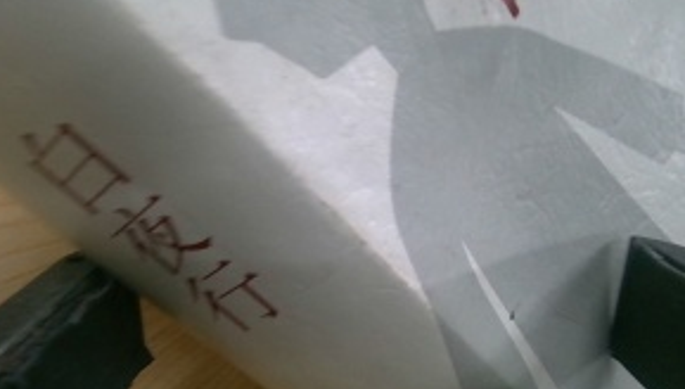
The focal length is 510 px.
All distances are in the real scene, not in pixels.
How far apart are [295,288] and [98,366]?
0.031 metres

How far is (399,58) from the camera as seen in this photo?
73 millimetres

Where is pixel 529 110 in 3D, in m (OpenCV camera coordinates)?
(0.030, -0.013, 0.086)

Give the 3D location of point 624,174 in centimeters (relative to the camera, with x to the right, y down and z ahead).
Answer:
(5.2, -0.4, 9.7)

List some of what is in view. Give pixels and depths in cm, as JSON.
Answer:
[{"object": "book", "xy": [479, 148], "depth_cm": 7.9}]

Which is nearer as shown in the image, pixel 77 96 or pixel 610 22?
pixel 77 96

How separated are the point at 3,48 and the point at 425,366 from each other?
0.233ft

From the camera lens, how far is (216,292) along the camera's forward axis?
0.071 m

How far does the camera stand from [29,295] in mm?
66

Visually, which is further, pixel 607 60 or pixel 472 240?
pixel 607 60

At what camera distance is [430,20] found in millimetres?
76

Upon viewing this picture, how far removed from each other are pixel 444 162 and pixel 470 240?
12 mm

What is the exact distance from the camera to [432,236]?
7.2 centimetres

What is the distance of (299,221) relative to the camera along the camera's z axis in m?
0.064

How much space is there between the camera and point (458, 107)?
7.8 centimetres

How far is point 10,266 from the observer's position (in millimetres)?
129
